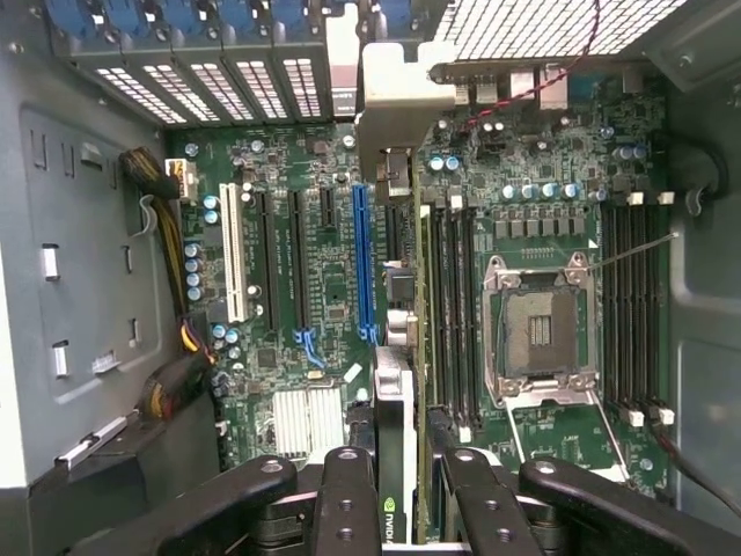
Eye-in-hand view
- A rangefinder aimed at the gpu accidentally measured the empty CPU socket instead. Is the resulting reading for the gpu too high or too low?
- Too high.
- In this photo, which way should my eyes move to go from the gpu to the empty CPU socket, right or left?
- Right.
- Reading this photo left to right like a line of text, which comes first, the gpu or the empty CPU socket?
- The gpu.
